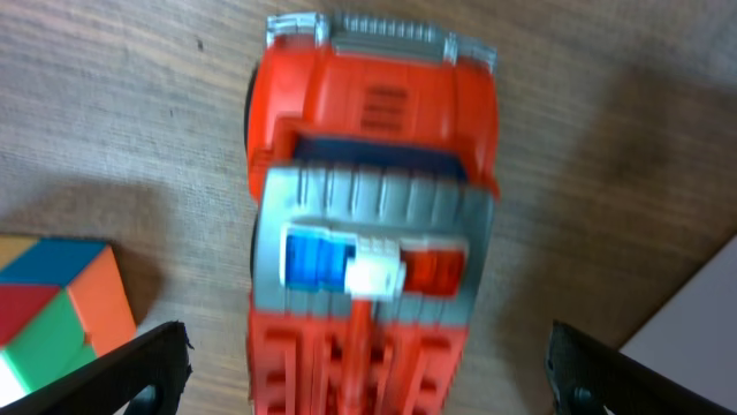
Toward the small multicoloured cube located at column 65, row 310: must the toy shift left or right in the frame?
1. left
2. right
1
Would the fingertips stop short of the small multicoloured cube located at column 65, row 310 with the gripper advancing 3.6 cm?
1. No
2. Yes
1
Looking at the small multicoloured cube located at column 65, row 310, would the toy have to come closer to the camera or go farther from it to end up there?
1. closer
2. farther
2
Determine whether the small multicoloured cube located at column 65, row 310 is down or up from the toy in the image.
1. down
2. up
1
